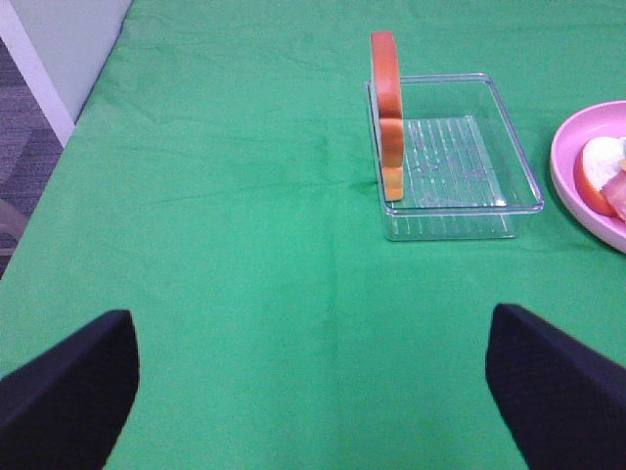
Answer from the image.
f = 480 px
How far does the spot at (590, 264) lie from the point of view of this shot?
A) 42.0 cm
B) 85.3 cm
A
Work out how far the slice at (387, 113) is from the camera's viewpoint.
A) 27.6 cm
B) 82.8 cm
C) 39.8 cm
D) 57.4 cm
C
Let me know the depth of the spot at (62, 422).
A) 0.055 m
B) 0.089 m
B
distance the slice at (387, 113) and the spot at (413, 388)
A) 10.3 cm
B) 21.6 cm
B
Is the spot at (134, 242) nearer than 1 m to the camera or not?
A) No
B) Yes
B
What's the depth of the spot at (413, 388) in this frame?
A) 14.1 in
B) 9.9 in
A
